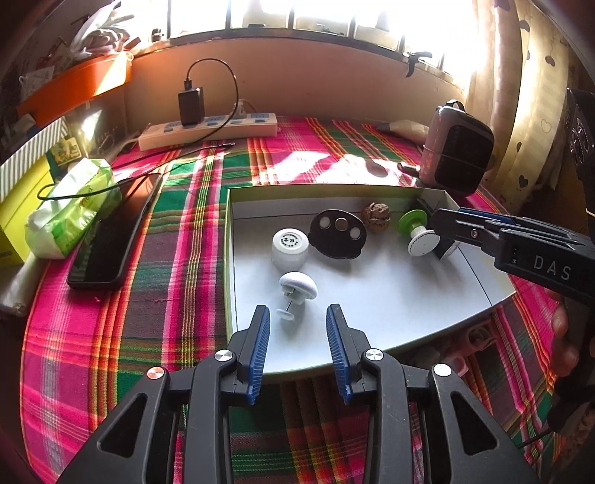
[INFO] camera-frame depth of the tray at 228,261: 0.14 metres
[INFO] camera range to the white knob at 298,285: 0.14 metres
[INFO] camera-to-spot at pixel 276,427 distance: 0.10 metres
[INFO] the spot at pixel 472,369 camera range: 0.13 metres
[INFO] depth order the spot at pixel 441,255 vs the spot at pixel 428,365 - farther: the spot at pixel 441,255
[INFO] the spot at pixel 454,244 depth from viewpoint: 0.18 metres
